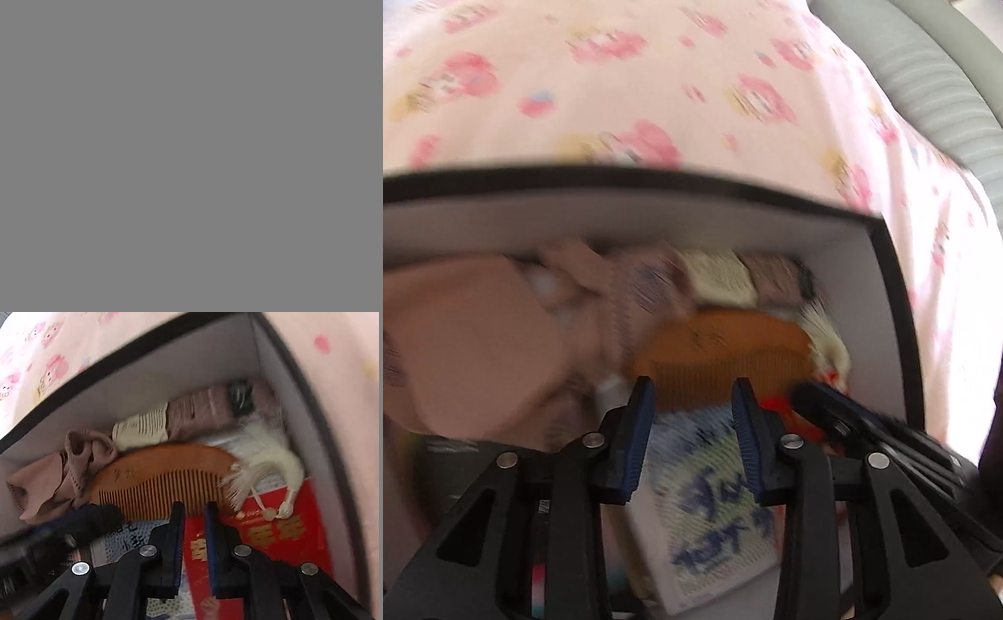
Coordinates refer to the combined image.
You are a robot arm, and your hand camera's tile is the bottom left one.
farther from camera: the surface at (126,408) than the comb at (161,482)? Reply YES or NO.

YES

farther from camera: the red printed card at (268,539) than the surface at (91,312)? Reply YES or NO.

NO

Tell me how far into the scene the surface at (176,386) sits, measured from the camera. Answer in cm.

15.2 centimetres

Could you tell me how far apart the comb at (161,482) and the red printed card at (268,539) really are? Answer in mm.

75 millimetres

